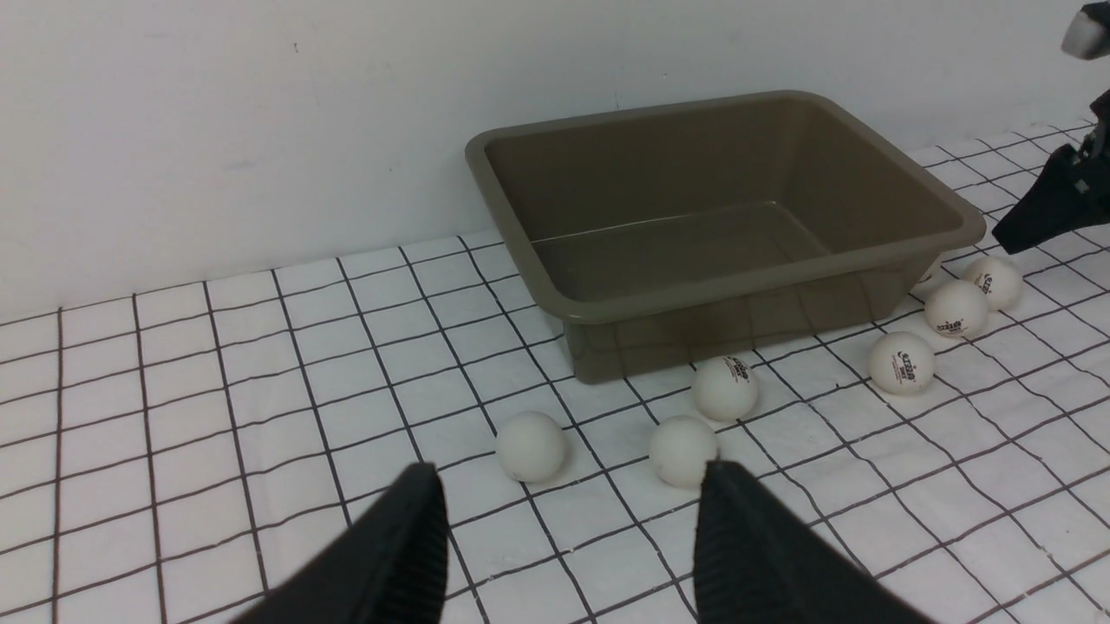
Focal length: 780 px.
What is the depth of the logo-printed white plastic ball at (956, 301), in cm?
54.3
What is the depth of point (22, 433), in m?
0.468
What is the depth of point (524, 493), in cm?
44.6
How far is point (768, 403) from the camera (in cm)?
50.6
